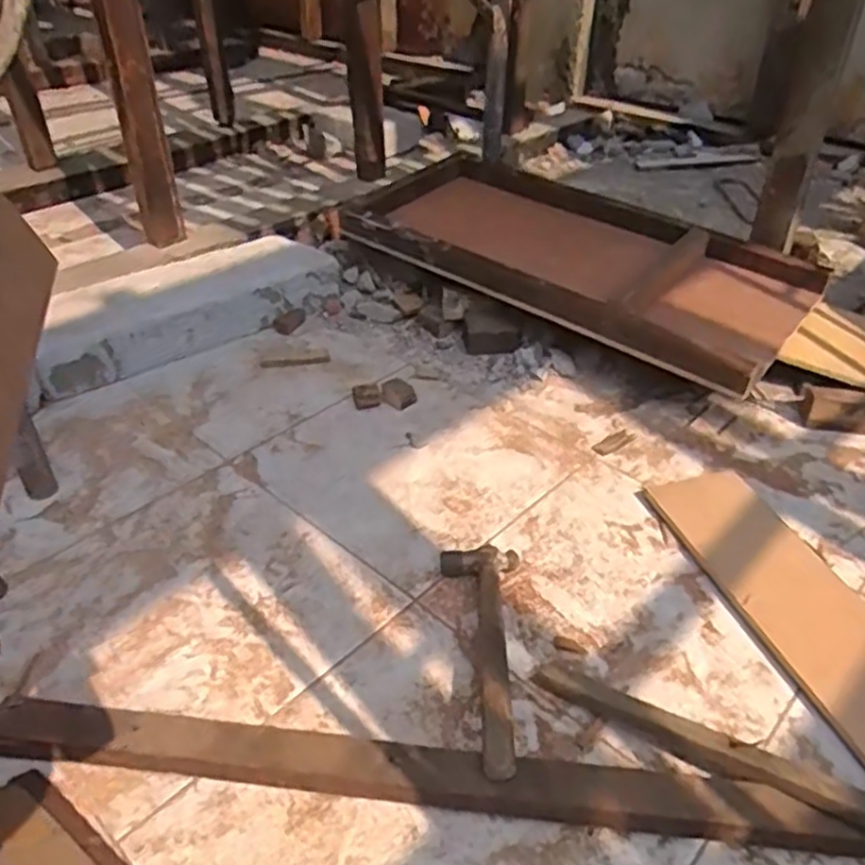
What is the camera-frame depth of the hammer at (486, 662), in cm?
82.2
